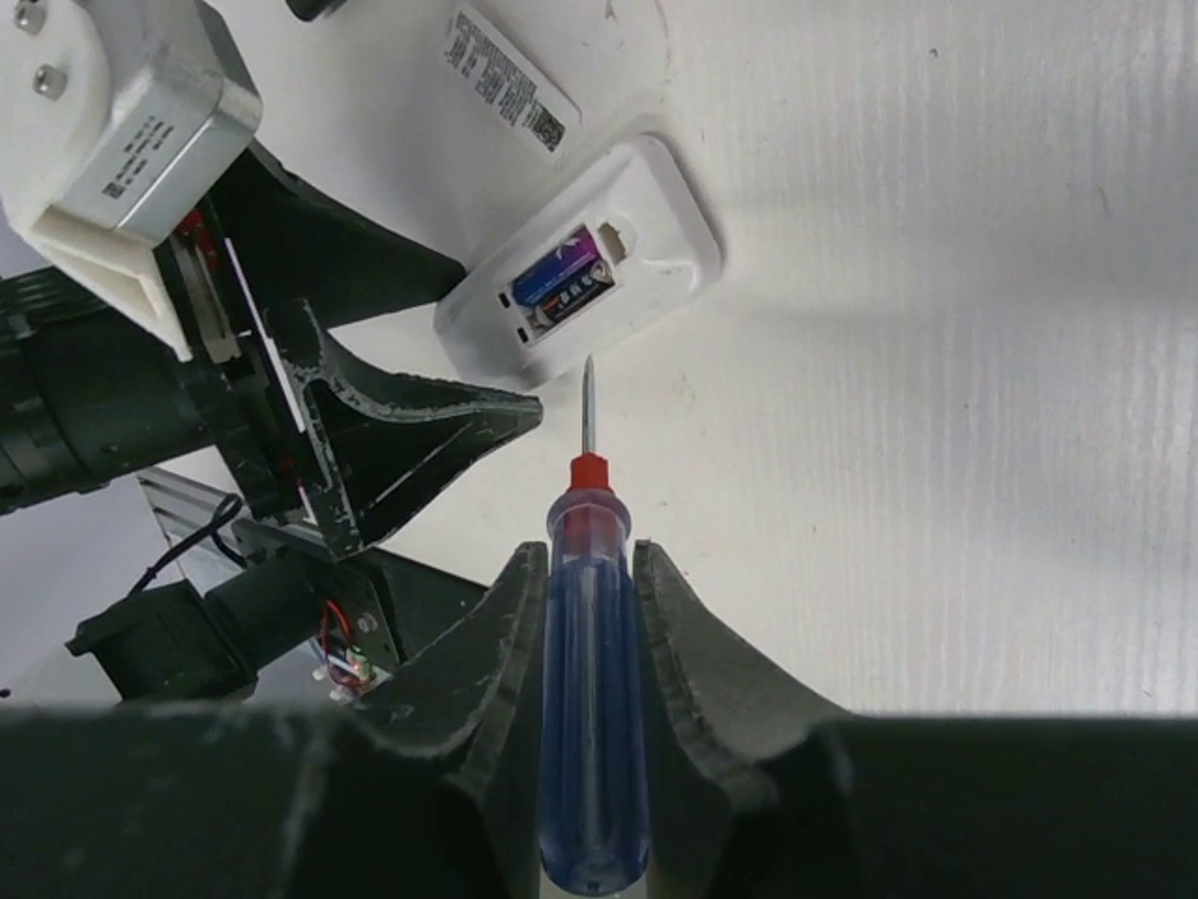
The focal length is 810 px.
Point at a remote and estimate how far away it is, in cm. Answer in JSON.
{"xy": [633, 233], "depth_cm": 24.1}
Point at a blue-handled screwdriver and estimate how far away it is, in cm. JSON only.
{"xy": [594, 695], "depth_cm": 11.3}
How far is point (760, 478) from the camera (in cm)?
26.5
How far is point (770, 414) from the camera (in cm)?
25.2
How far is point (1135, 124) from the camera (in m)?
0.163
